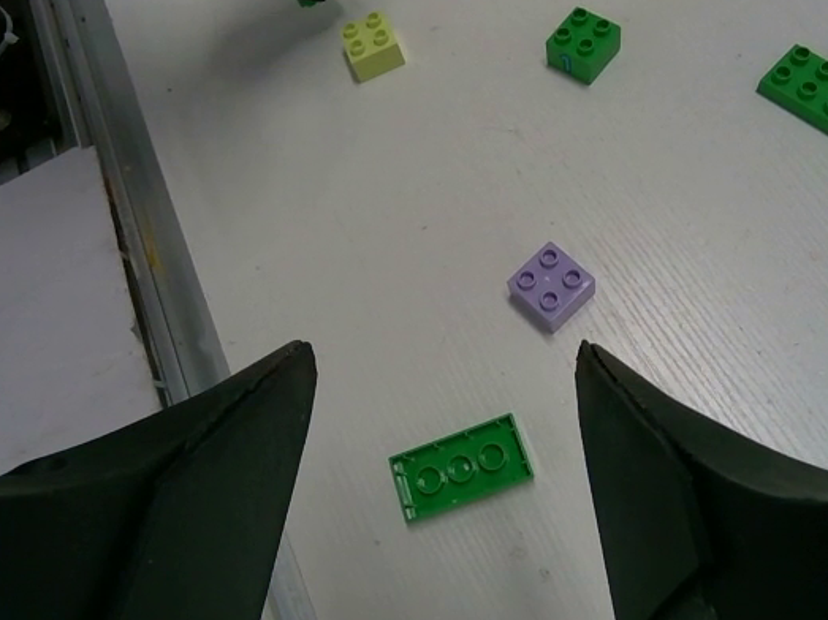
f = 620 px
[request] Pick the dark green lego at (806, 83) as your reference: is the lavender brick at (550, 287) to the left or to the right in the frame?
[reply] left
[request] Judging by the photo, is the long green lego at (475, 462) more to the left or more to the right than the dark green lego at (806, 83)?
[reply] left
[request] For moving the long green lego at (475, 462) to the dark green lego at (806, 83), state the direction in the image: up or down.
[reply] up
